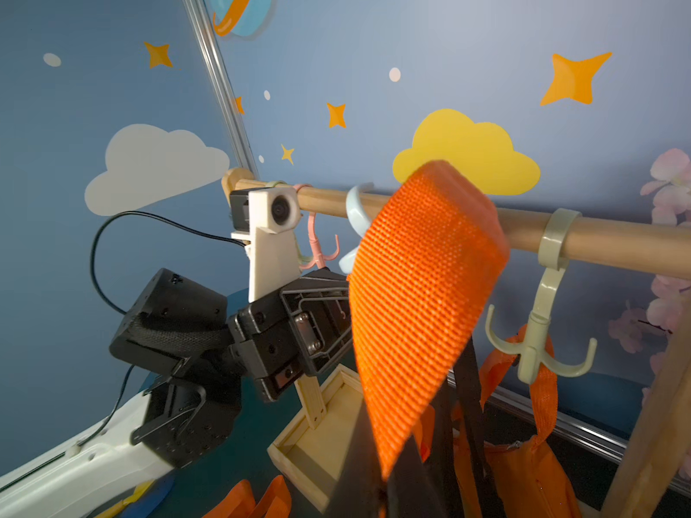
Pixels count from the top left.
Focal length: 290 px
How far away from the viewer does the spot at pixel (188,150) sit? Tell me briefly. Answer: 30.3 inches or so.
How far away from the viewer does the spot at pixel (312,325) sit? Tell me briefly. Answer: 9.3 inches or so.
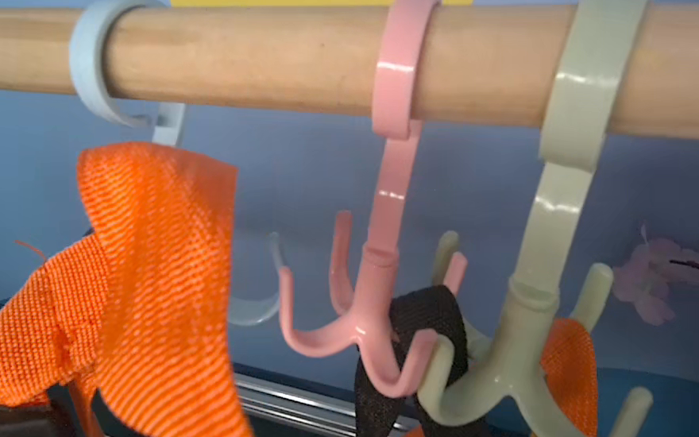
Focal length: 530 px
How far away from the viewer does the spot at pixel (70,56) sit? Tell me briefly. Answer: 6.3 inches or so.
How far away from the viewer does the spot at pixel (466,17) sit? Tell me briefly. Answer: 5.0 inches or so.
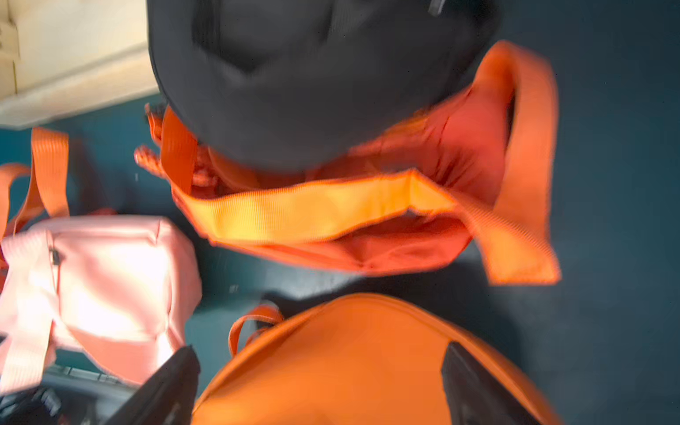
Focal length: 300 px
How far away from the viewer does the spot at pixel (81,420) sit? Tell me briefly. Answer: 16.5 inches or so.
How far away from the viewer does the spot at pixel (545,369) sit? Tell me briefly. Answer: 9.9 inches or so.
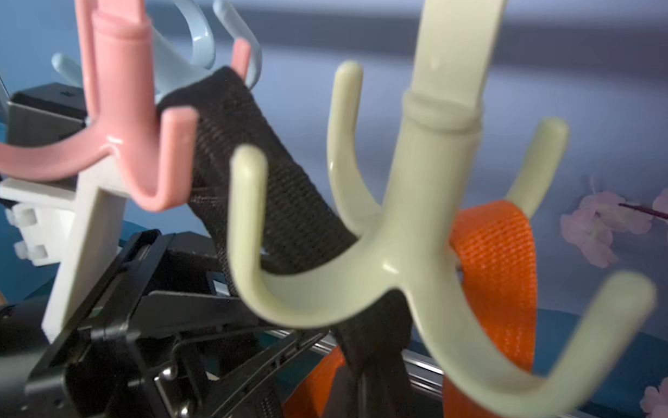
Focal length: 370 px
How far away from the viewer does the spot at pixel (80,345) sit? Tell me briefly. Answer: 6.1 inches or so.
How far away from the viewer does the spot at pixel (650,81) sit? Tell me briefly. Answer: 10.4 inches or so.
